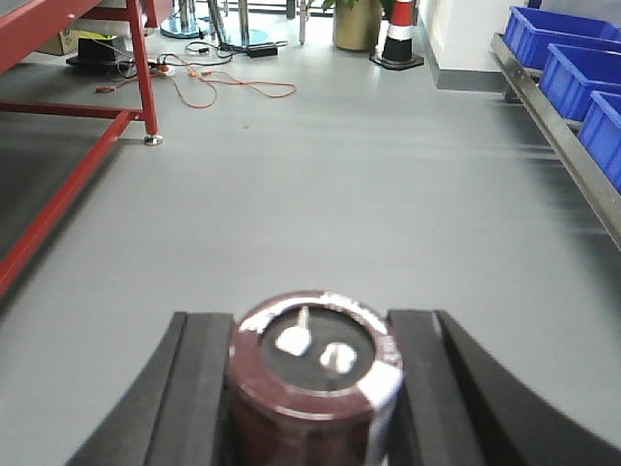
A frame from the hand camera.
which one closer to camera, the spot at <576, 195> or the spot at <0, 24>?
the spot at <0, 24>
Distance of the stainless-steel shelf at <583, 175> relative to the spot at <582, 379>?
0.58 meters
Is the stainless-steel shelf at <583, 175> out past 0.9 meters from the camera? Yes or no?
yes
